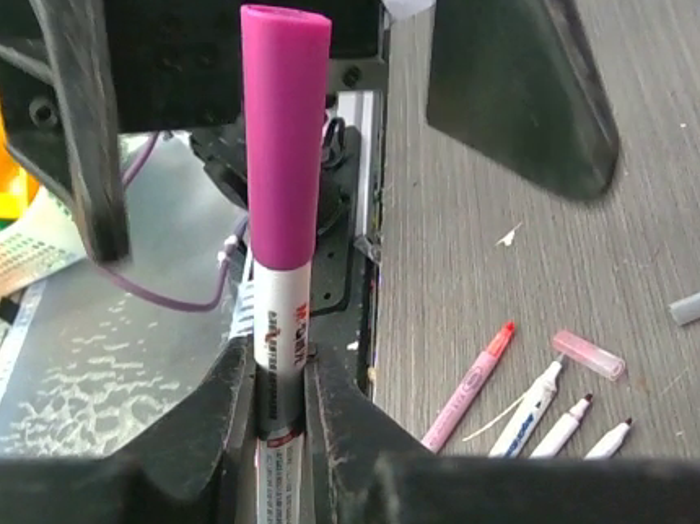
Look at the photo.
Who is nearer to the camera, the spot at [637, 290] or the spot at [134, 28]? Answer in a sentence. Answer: Of the spot at [637, 290] and the spot at [134, 28], nearest the camera position is the spot at [134, 28].
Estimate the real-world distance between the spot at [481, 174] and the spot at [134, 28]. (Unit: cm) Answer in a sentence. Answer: The distance of the spot at [481, 174] from the spot at [134, 28] is about 37.8 centimeters.
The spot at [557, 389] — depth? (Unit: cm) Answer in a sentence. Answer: From where the picture was taken, the spot at [557, 389] is about 37.1 centimeters away.
